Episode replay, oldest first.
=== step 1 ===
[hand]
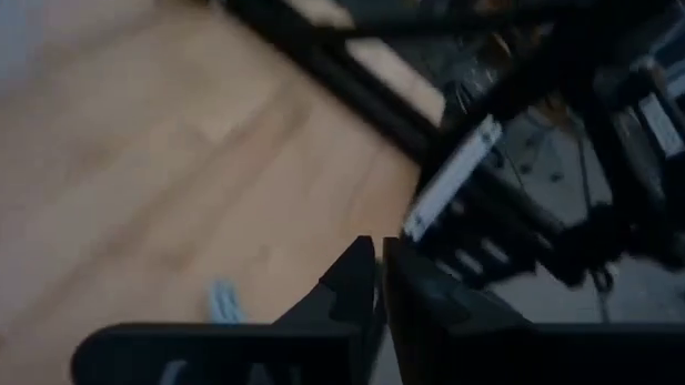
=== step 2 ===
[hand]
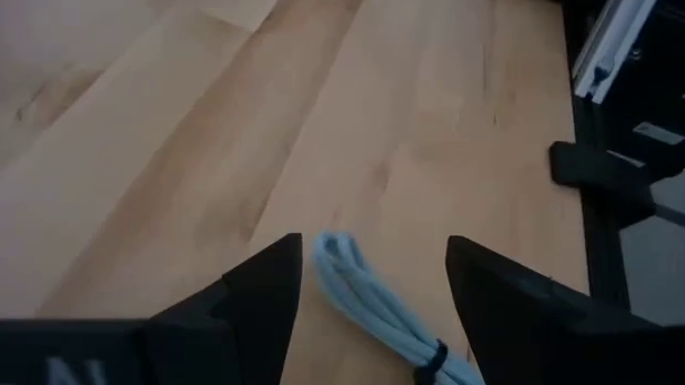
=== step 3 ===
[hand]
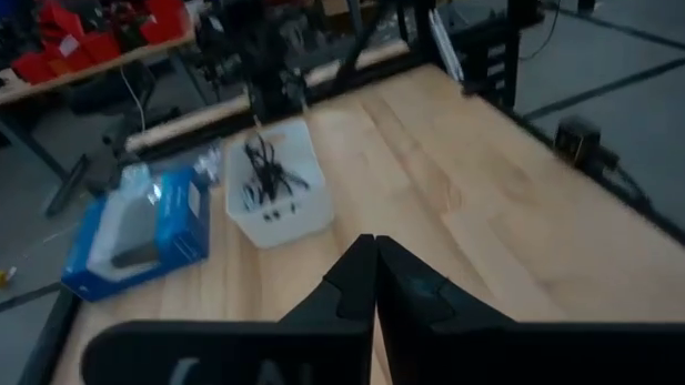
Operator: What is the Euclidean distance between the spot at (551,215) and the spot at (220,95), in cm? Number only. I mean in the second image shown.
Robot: 17.3
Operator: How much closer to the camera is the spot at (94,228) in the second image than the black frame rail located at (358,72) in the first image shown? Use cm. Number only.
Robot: 32.3
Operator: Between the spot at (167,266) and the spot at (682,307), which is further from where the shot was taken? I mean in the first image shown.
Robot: spot at (682,307)
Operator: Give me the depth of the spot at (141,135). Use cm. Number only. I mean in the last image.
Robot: 92.1
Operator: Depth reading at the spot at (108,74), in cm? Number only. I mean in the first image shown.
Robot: 29.9
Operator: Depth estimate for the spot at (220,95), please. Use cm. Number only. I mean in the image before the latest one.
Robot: 17.2
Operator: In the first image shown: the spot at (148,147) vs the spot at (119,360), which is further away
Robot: spot at (148,147)
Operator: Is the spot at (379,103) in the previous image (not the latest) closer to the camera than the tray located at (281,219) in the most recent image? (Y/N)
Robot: Y.
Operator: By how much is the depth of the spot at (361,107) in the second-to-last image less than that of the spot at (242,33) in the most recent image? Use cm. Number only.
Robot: 38.9
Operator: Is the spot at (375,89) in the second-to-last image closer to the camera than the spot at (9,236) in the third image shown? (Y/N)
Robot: Y.
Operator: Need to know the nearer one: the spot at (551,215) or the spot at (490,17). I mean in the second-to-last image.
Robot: spot at (551,215)
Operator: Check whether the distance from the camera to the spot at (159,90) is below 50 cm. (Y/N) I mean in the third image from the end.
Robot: Y.
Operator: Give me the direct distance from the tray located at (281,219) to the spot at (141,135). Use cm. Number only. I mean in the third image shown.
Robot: 63.5
